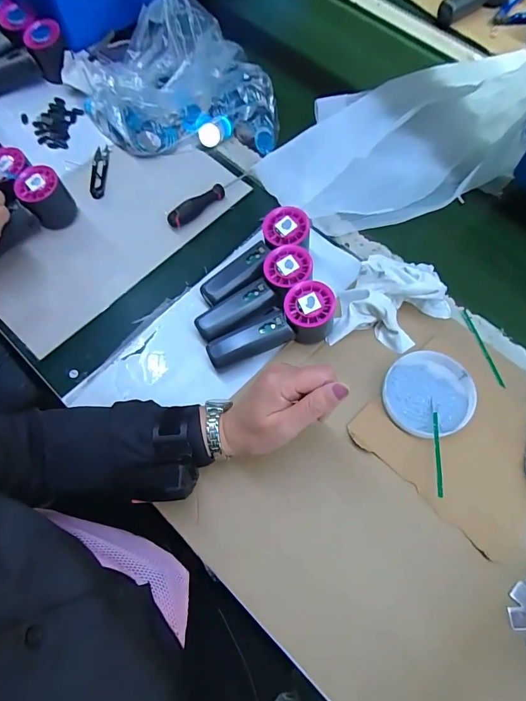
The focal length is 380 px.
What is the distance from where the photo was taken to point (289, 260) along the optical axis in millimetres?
473

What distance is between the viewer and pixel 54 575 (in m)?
0.222

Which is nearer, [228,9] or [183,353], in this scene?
[183,353]

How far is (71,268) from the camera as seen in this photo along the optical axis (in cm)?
54.2

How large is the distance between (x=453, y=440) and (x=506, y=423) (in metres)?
0.063

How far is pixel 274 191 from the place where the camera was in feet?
1.929

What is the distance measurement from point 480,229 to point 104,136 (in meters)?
0.578

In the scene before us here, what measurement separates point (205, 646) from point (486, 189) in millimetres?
749

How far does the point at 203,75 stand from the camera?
2.142 ft

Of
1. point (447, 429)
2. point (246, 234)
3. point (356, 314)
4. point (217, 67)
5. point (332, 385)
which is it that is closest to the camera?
point (332, 385)

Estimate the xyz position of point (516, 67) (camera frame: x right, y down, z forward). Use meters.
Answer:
(0.369, -0.393, 0.644)

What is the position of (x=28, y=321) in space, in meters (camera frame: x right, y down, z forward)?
(-0.299, -0.027, 0.500)

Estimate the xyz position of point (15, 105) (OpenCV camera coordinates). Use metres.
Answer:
(-0.396, -0.372, 0.696)

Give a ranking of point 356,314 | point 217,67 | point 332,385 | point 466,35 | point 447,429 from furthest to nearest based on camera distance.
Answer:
1. point 466,35
2. point 217,67
3. point 356,314
4. point 447,429
5. point 332,385

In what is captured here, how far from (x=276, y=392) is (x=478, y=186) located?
0.498 metres

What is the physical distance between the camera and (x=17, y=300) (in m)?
0.516

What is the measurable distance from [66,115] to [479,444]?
76.7 cm

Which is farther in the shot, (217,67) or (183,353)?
(217,67)

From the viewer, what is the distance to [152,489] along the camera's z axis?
1.090ft

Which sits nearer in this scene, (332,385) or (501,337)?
(332,385)

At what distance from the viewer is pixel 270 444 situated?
0.335 metres

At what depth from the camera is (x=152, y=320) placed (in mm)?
503

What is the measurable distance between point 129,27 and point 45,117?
21.9 centimetres
